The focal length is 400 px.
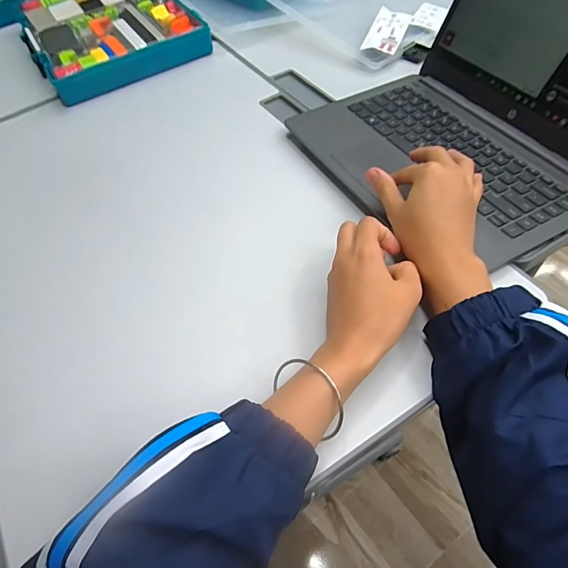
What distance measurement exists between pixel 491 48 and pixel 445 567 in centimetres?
87.5

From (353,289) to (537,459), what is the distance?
0.168m

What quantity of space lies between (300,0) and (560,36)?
17.18 inches

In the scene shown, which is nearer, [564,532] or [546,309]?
[564,532]

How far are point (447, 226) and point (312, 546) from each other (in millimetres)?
729

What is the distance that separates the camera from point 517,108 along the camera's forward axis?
500mm

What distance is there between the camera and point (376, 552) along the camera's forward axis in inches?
29.80

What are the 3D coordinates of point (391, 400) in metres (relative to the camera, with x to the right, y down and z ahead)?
(0.090, 0.098, 0.327)

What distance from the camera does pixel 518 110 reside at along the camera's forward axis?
500 millimetres

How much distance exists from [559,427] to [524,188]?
27.6 cm

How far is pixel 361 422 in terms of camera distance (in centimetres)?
31.8

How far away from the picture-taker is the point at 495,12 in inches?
20.18

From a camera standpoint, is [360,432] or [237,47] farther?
[237,47]

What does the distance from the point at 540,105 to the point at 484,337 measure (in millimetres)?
342

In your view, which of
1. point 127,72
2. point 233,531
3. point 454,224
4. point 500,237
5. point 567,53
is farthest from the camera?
point 127,72

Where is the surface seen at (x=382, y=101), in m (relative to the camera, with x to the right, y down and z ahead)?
(0.131, -0.238, 0.555)

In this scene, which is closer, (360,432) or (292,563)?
(360,432)

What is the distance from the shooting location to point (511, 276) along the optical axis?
1.273 feet

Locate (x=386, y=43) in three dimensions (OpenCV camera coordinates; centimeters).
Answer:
(15.5, -35.8, 63.7)

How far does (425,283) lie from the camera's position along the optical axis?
1.135 feet

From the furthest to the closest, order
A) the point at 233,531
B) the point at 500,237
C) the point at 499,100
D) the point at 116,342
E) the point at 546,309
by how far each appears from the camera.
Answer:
the point at 116,342
the point at 499,100
the point at 500,237
the point at 546,309
the point at 233,531

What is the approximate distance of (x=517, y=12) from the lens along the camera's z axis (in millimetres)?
493

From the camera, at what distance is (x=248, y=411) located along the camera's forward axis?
0.269m
